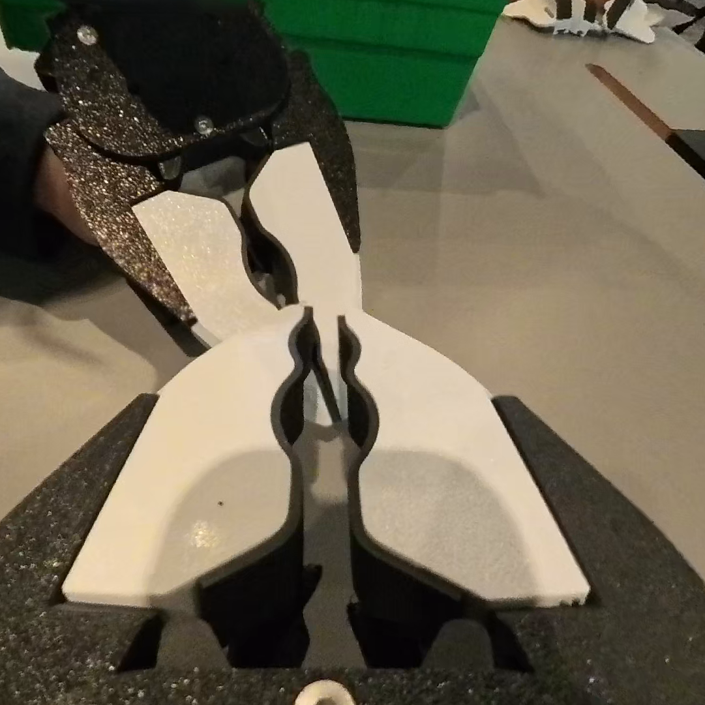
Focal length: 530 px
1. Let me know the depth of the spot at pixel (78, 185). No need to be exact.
16 centimetres.
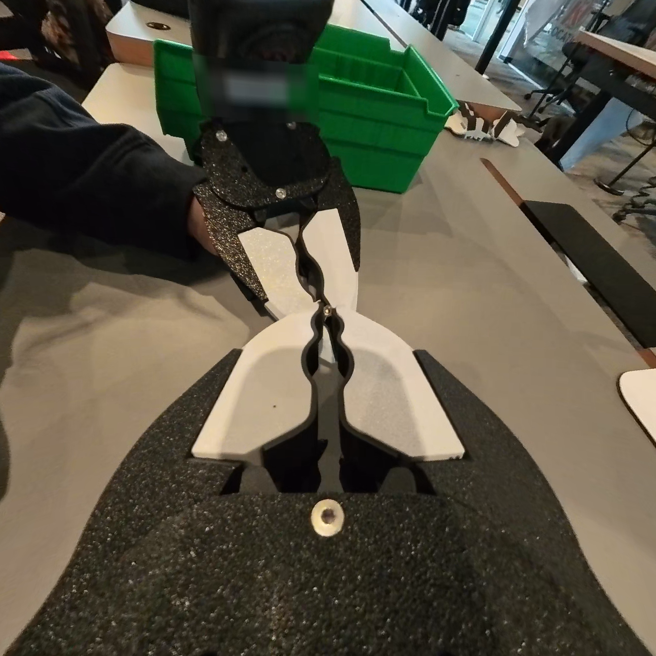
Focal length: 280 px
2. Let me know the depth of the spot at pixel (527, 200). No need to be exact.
43 centimetres.
